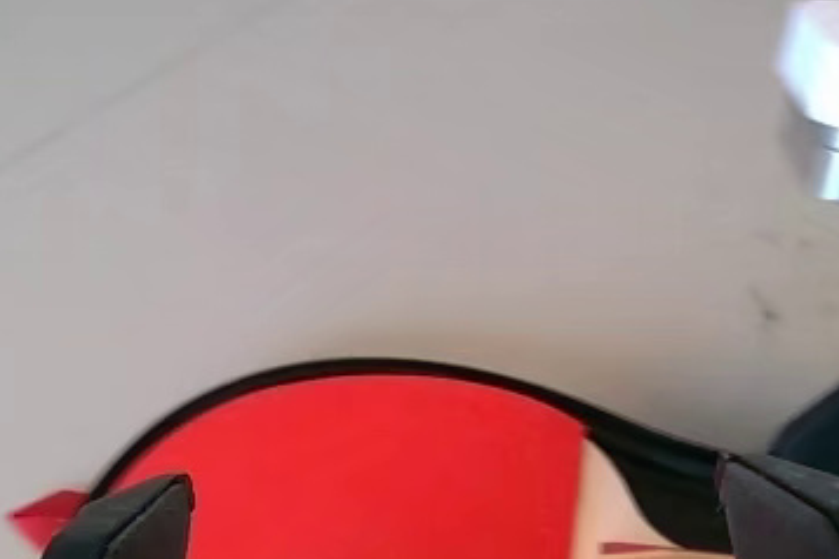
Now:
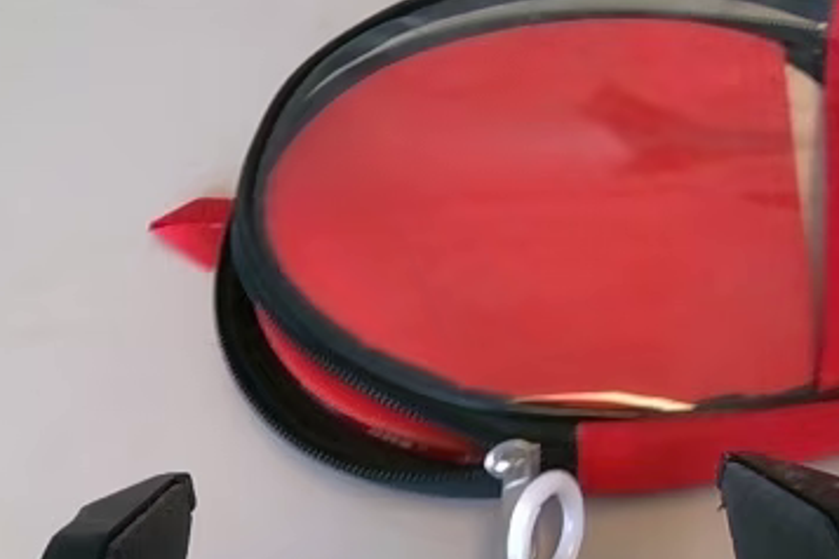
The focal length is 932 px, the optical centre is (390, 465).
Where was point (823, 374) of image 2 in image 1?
out of view
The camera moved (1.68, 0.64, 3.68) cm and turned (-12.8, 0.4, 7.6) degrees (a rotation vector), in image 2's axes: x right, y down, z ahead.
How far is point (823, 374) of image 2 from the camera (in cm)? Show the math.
In image 1: out of view, so can't triangulate
Depth ≈ 21.8 cm
